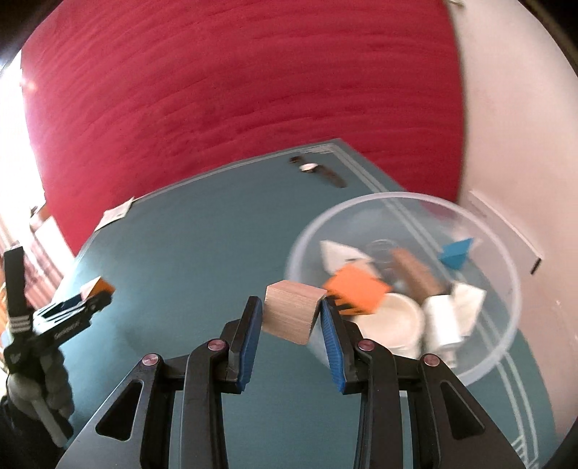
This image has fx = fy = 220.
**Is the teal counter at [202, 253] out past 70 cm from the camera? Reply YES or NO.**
NO

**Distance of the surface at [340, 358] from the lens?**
7.1 cm

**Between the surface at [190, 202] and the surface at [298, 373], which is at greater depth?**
The surface at [190, 202]

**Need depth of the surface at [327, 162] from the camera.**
44.3 cm

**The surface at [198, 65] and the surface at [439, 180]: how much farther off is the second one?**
24.6 cm

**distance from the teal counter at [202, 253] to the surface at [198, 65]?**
49.7 cm

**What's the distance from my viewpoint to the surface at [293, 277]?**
18.4 cm

